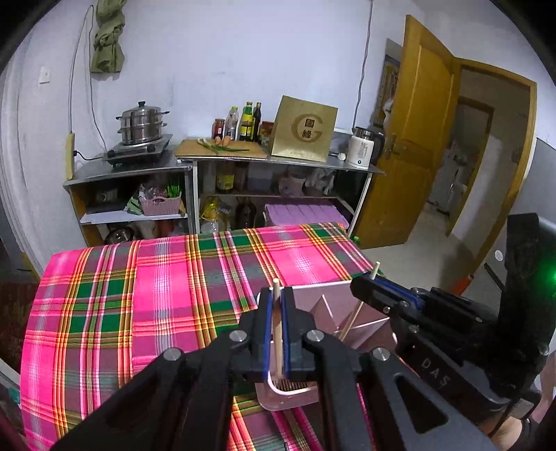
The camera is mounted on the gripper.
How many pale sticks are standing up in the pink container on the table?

There are two pale sticks standing in it.

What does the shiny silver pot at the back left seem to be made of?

Shiny metal, likely steel

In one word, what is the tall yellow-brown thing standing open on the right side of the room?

Door

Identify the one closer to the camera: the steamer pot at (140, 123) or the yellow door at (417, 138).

steamer pot

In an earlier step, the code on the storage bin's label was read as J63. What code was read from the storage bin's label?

The code read from the storage bin's label was J63.

